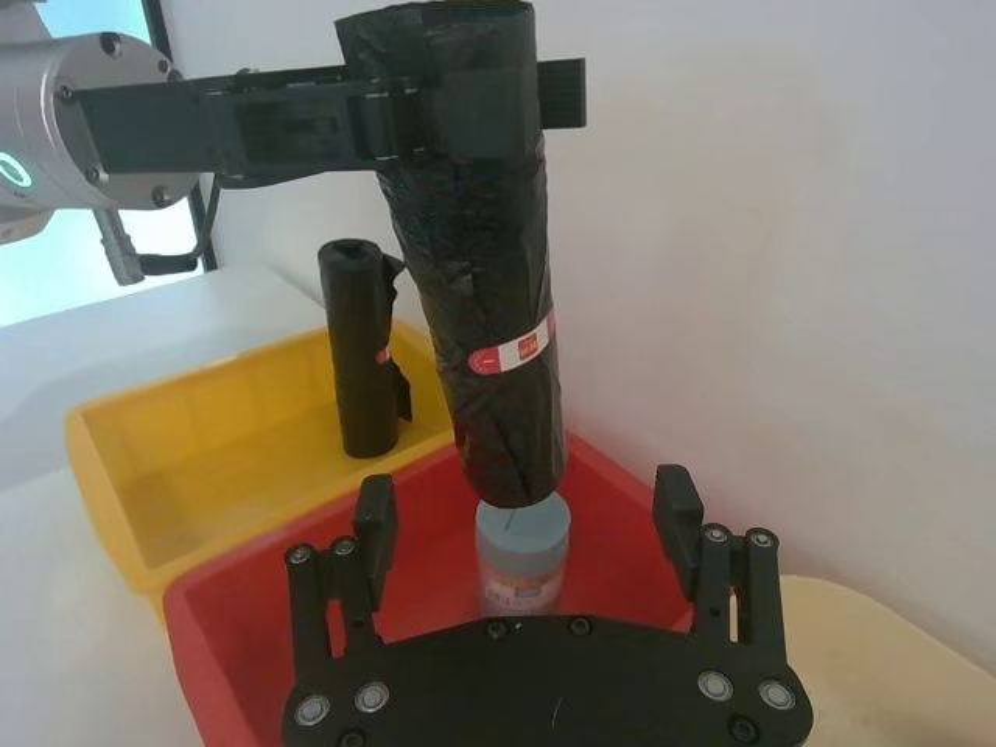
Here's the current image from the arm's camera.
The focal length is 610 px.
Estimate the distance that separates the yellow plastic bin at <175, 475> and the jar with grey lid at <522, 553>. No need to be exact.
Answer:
283 mm
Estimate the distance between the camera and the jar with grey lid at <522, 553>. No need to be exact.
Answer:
299 mm
